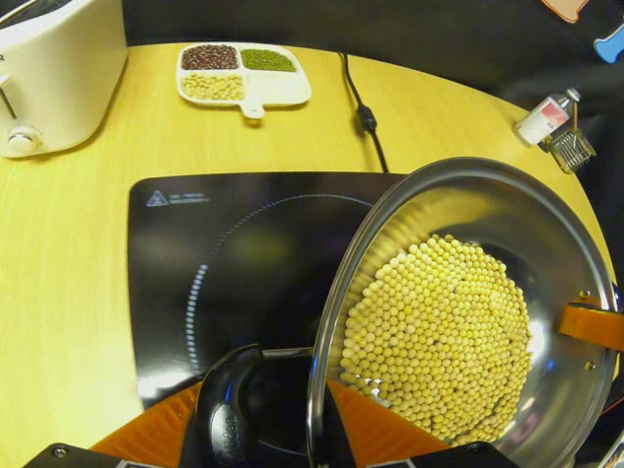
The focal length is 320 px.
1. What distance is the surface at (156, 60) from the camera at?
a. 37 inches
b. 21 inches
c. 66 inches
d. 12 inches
d
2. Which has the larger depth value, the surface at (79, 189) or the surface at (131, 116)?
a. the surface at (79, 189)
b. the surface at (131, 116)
b
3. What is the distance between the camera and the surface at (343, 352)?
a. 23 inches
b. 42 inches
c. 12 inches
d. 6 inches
d
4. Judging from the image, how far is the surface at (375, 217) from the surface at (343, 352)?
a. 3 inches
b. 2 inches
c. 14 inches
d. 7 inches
a
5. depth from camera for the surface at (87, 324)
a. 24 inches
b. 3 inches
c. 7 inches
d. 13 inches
c
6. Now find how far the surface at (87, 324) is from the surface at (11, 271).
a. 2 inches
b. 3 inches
b
